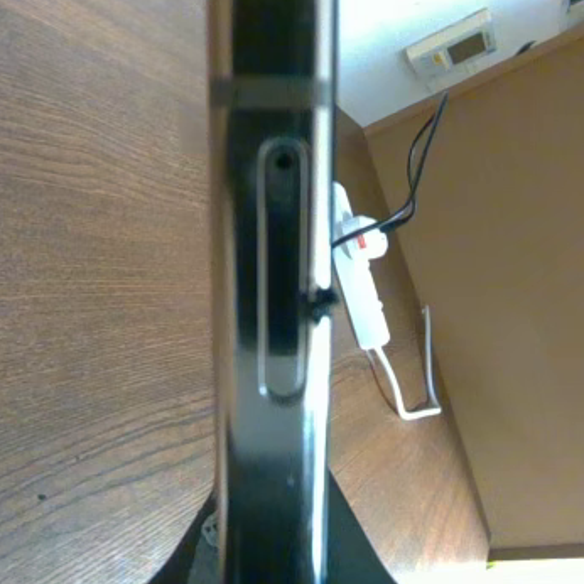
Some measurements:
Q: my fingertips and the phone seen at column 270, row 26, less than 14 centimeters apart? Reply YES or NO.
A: YES
